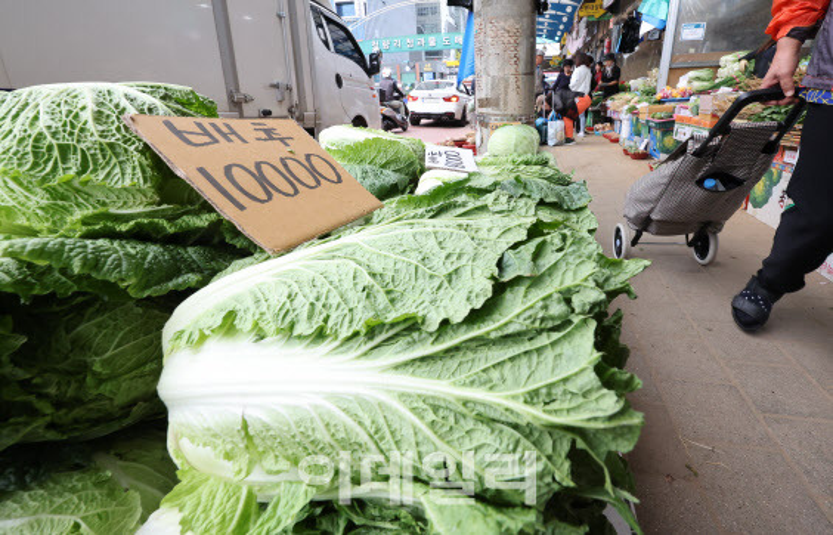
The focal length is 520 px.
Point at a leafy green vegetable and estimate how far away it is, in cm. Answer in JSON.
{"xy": [368, 133], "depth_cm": 125.1}
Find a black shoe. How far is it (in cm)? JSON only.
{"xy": [753, 306], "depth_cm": 136.6}
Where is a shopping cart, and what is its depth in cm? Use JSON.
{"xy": [703, 181], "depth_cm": 153.8}
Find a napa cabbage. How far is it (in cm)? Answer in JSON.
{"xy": [514, 141], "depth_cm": 158.8}
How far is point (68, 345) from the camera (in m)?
0.602
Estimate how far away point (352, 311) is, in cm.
56.6
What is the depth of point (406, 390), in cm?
53.7
